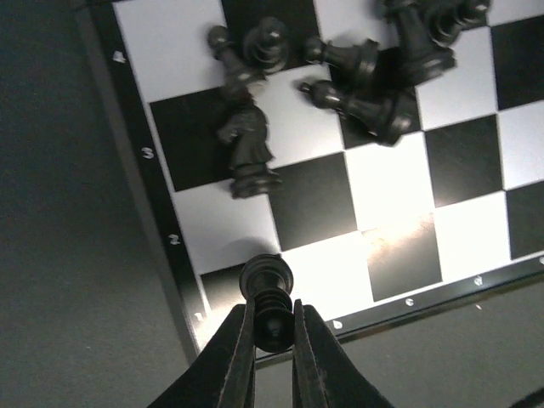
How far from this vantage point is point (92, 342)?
13.8 centimetres

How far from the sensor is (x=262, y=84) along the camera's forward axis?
106 millimetres

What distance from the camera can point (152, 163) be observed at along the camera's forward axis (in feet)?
0.38

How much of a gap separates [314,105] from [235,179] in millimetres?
39

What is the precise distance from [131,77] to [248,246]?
0.07m

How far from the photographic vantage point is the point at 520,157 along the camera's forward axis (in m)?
0.13

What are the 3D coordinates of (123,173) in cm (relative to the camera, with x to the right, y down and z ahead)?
(-5.7, -1.3, 12.8)

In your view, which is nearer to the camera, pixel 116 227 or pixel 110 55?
pixel 110 55

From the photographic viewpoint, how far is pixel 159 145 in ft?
0.37

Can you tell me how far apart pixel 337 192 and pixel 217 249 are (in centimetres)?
4.9

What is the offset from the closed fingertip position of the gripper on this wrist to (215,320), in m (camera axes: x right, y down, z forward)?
(-0.023, 0.011, 0.032)

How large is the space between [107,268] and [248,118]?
83mm

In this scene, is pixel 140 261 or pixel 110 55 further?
pixel 140 261

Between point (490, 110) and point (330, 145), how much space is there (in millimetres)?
65

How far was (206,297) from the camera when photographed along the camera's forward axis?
4.95 inches

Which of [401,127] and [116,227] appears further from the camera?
[116,227]

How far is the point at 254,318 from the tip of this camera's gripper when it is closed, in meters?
0.01

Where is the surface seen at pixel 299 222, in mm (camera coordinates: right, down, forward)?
(10, 6, 125)

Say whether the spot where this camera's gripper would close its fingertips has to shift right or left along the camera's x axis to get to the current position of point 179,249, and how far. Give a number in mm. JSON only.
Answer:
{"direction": "left", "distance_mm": 35}

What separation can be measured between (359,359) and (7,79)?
0.601 ft

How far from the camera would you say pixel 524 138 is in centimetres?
13.1

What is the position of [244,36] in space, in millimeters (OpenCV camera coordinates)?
(-10, -57, 111)

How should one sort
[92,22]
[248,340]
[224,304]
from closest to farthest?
[248,340] → [92,22] → [224,304]

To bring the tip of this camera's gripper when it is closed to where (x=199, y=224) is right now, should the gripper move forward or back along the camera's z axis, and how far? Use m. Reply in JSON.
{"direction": "forward", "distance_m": 0.025}

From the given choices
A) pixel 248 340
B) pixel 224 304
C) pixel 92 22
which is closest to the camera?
pixel 248 340

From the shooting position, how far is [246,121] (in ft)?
0.36

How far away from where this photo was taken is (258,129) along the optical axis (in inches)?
4.33
